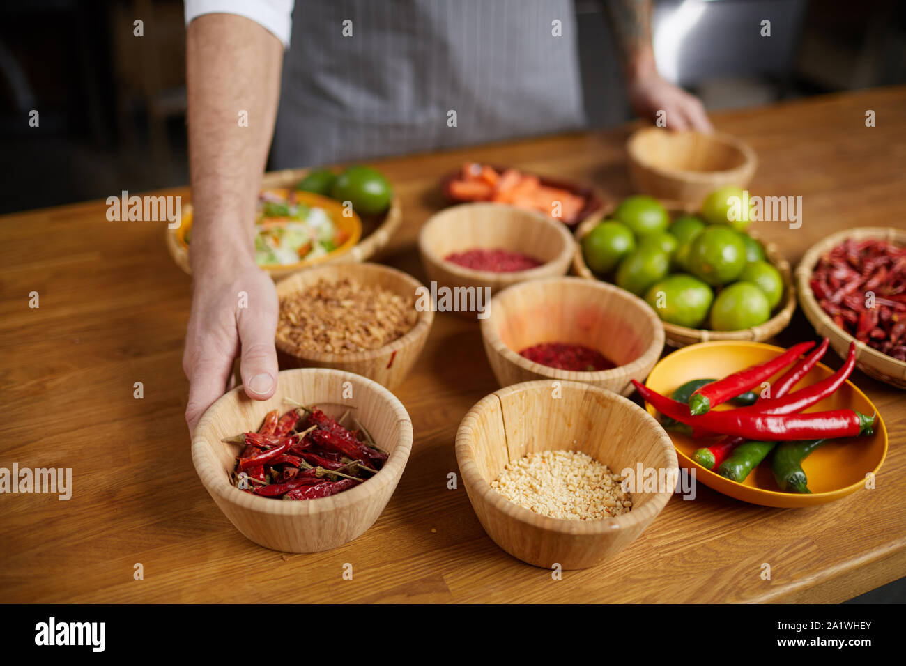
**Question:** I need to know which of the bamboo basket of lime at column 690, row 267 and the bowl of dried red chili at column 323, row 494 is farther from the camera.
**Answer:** The bamboo basket of lime.

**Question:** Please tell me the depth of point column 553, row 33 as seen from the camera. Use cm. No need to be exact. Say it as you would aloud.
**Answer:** One hundred six centimetres.

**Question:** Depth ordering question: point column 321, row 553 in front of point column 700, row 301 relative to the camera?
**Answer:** Yep.

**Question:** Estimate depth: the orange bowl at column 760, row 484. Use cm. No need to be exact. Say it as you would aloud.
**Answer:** Sixty-eight centimetres.

